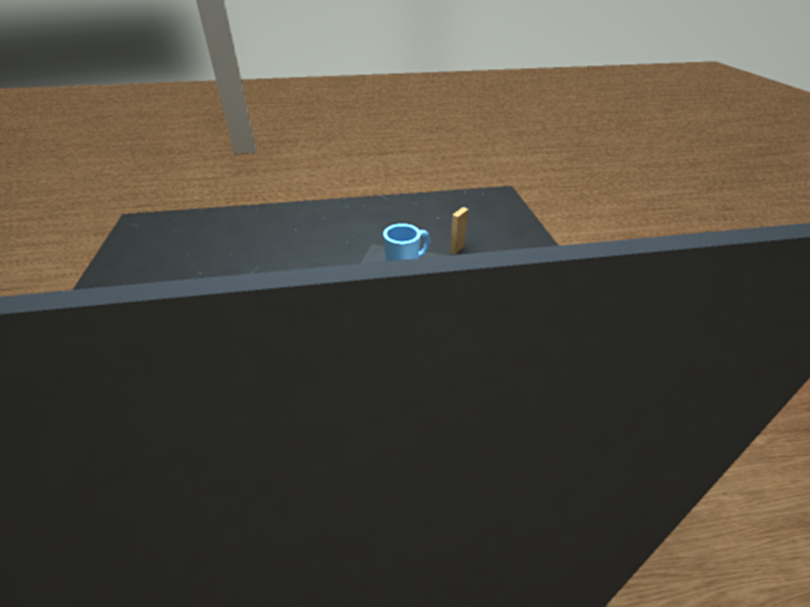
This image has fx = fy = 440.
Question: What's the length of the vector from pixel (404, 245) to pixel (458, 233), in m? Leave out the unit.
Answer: 0.16

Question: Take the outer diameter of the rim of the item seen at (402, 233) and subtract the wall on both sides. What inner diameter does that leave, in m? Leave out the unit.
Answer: 0.06

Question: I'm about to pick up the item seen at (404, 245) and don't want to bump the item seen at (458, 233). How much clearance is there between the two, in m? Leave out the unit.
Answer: 0.06

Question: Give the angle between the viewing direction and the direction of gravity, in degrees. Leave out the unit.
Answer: 50

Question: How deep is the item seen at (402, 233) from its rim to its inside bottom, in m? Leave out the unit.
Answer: 0.09

